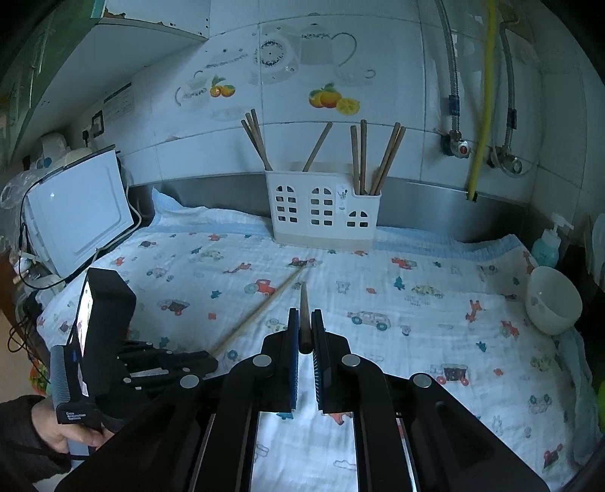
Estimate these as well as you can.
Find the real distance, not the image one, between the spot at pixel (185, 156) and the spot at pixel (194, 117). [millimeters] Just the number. 105
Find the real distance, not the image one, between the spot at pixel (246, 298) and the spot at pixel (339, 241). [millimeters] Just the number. 191
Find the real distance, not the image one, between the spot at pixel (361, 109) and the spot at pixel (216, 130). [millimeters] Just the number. 320
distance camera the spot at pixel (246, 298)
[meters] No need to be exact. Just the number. 0.32
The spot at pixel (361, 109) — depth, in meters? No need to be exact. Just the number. 0.37
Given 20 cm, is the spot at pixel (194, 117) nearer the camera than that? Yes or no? No.
